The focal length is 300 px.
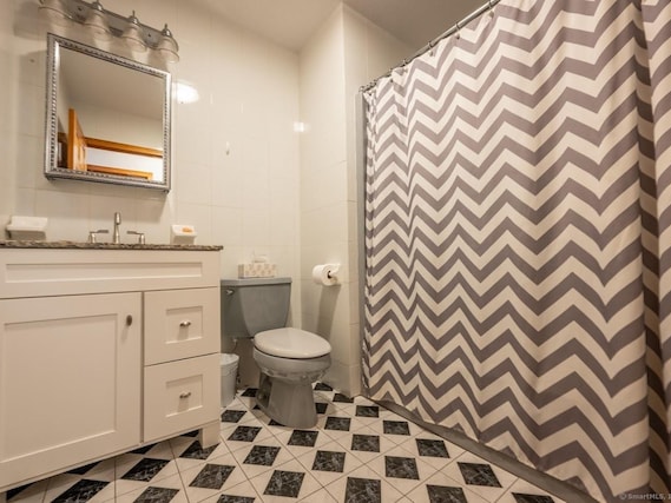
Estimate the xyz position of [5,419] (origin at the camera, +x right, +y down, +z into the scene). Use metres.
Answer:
(-0.97, 0.50, 0.87)

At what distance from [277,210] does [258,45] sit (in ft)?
3.61

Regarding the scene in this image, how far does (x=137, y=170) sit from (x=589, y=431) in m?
2.09

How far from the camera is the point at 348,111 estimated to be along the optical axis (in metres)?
1.78

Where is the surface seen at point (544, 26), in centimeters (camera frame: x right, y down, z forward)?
(71, -77, 105)

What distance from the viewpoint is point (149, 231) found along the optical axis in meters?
1.56

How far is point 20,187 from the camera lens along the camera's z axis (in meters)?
1.26

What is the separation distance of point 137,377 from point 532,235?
1484mm

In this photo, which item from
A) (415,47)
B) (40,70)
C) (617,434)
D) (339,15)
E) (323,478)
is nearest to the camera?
(617,434)

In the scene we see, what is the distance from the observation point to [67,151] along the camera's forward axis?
1346mm

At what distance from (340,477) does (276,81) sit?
2.24 m

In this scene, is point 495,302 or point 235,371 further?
point 235,371

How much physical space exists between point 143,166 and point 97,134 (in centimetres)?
23

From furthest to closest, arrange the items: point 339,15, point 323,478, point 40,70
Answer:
point 339,15, point 40,70, point 323,478

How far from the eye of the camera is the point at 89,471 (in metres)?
1.10

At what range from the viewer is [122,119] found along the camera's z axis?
1499 millimetres

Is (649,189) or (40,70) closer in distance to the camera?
(649,189)

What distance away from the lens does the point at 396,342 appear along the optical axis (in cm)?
153

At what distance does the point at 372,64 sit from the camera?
1897mm

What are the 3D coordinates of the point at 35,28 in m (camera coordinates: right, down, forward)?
(-1.34, -1.00, 1.33)

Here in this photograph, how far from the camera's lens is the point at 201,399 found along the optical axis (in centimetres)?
121

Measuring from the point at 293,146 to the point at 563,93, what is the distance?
5.06 feet

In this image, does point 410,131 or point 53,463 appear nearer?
point 53,463
